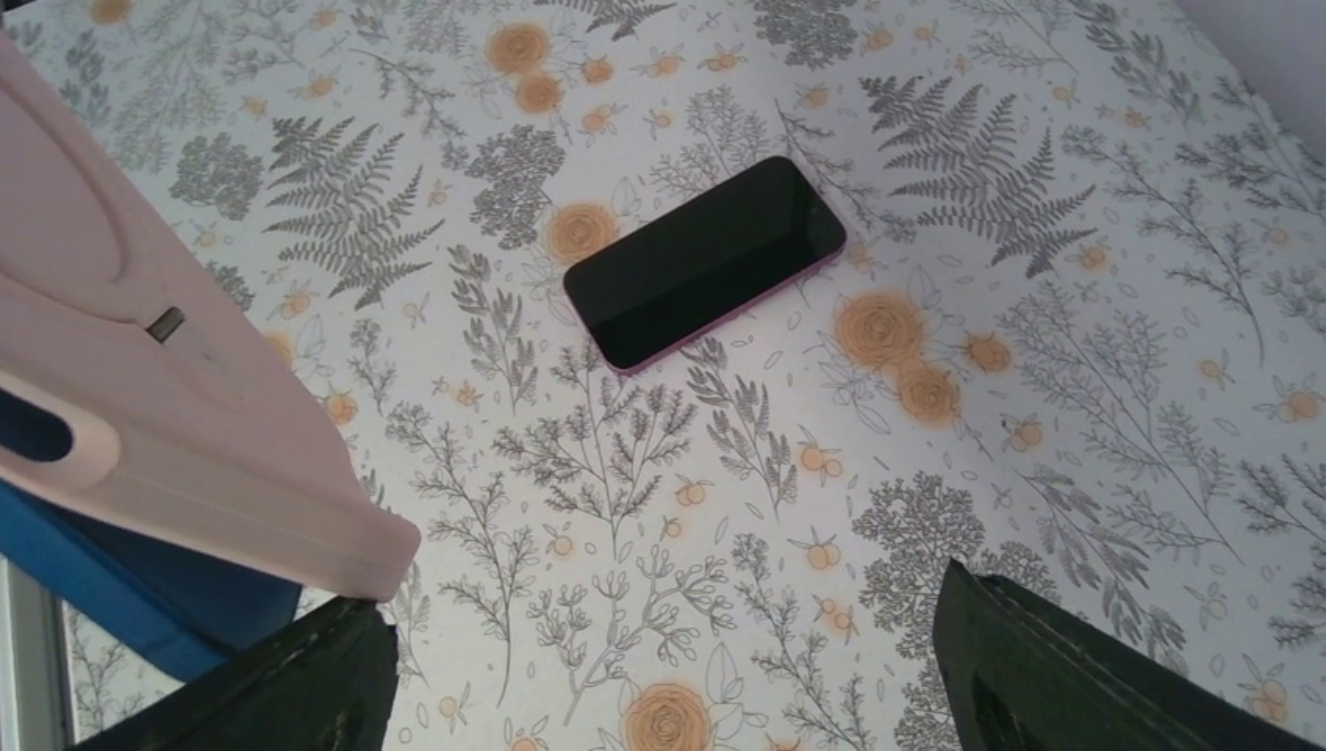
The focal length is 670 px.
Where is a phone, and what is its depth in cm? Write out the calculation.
Position in the image: (752, 233)
Edges: (588, 327), (818, 197)
Apparent size = sqrt((818 - 588)**2 + (327 - 197)**2) = 264 px
Actual size ~ 14.4 cm
Depth = focal length * actual size / apparent size = 670 * 14.4 / 264 = 36.5 cm
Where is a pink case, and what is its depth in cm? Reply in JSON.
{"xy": [99, 282], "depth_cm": 10.3}
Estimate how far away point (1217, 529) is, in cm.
30.9
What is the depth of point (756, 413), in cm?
34.3
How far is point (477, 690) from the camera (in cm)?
31.2
